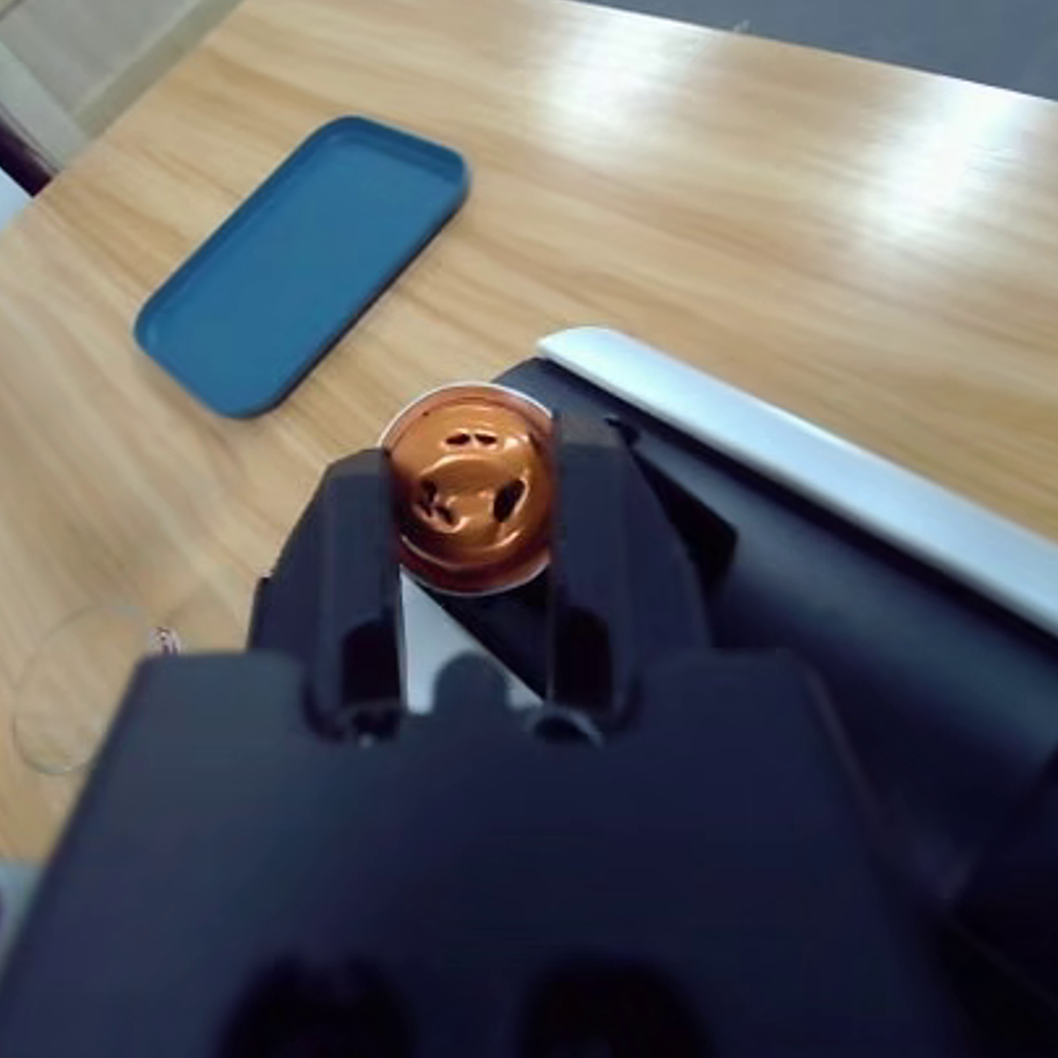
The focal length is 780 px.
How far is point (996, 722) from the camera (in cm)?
9.3
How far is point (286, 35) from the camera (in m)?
0.705
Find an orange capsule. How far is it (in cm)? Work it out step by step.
Location: (474, 484)
Opposite edges: (468, 385), (468, 594)
Apparent size = 594 − 385 = 209 px
Physical size ≈ 3.1 cm
Distance from the camera = focal length × physical size ÷ apparent size = 780 × 3.1 ÷ 209 = 11.6 cm
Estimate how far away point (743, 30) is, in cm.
161.0
